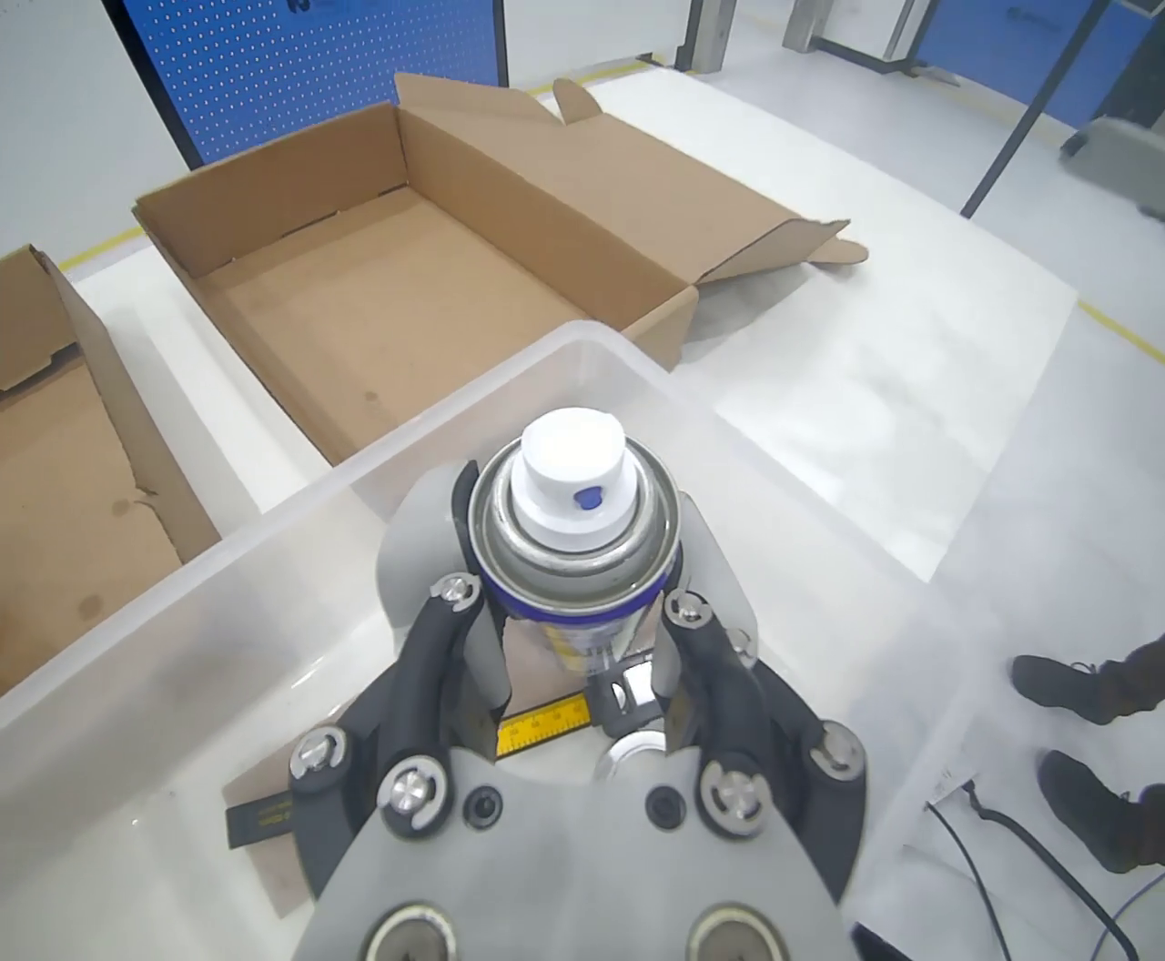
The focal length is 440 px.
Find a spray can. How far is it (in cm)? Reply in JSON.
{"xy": [575, 511], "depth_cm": 8.9}
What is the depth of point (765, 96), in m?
2.461
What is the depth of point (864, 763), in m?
0.069
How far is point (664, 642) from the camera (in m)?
0.093
